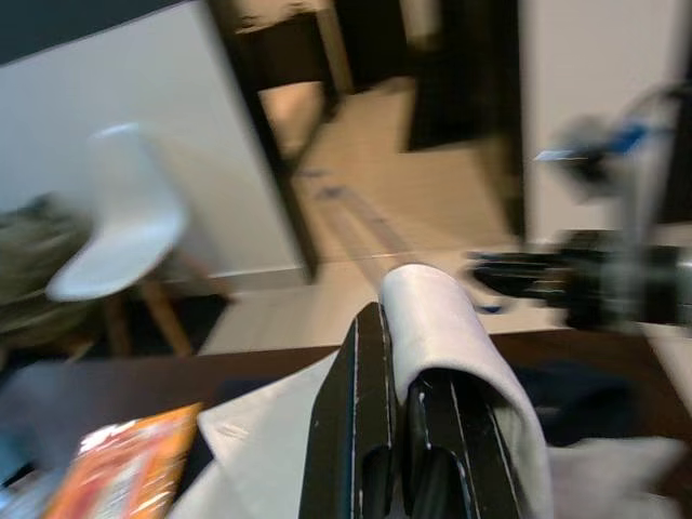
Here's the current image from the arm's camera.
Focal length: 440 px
Operator: Estimate depth: the spot at pixel 88,448.
Robot: 435 millimeters
Operator: camera to the spot at pixel 380,331 distance pls
Robot: 89 millimeters
Operator: I'd like the distance from the camera to the spot at pixel 666,452.
Robot: 280 millimeters
Operator: Can you tell me whether the spot at pixel 630,490 or the spot at pixel 627,277 is closer to the camera?
Robot: the spot at pixel 630,490
Operator: Find the distance between the spot at pixel 669,271 and the camera.
Robot: 283 millimeters
